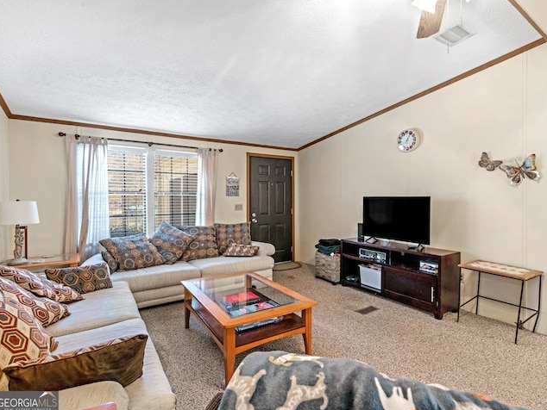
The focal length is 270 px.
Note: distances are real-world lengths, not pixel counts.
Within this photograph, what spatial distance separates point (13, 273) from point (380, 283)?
12.2 ft

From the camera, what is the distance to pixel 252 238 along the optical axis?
5.21m

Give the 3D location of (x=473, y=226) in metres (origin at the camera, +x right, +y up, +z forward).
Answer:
(2.28, -0.25, 3.10)

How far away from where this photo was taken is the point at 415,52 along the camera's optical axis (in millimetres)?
2691

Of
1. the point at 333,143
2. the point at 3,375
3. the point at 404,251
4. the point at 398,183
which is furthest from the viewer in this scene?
the point at 333,143

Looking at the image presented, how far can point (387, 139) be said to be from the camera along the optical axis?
12.9ft

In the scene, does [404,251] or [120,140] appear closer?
[404,251]

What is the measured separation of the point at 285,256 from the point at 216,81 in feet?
12.0

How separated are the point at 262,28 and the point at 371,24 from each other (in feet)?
2.99

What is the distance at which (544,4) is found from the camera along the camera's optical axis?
6.10ft

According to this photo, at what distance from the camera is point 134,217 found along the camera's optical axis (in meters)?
4.14

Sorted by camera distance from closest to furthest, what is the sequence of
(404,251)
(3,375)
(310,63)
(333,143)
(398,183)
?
(3,375), (310,63), (404,251), (398,183), (333,143)

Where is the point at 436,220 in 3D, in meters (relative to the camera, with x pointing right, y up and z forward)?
(2.05, -0.20, 3.43)

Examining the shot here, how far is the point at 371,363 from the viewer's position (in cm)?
217

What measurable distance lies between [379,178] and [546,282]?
2.13 meters

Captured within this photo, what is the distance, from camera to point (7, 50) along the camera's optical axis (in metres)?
2.13

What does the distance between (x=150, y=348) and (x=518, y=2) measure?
10.9 ft

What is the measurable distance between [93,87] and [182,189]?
2.02m

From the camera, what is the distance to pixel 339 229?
4.74m

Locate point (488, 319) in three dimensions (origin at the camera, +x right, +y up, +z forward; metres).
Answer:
(2.33, -1.24, 2.95)

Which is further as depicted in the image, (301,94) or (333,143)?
(333,143)

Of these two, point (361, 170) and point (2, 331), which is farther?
point (361, 170)

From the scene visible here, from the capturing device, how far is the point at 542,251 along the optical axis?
8.62 feet
